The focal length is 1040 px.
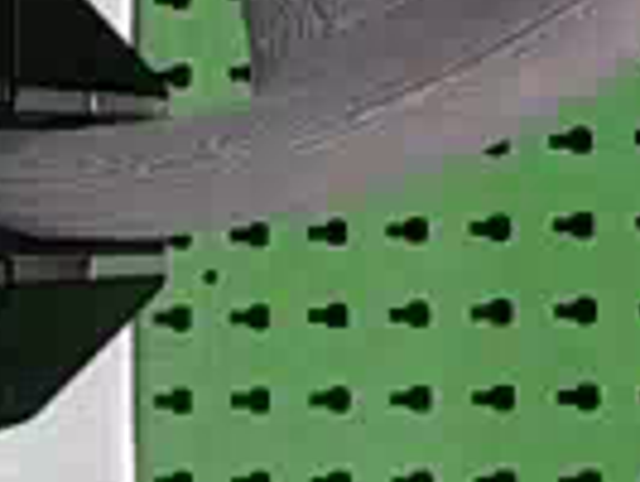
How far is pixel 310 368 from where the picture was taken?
0.64 m

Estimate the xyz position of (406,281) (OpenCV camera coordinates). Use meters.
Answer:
(0.052, 0.024, 0.623)

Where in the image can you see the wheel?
[522,74]

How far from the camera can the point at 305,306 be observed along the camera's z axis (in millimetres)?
643

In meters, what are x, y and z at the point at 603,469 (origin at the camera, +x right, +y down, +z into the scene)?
(0.160, 0.131, 0.579)

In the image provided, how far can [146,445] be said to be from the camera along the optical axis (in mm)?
675

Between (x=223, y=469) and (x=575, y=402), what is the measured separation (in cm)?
21.4

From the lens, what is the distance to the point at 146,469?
67.5 centimetres

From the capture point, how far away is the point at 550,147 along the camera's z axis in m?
0.59

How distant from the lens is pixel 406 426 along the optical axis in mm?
621

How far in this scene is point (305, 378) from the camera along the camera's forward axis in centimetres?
64.4

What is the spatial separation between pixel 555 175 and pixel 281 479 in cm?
24.2

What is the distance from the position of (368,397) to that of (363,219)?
0.345ft

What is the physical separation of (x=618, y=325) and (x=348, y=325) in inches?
6.33

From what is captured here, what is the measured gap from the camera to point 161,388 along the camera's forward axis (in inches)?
26.51
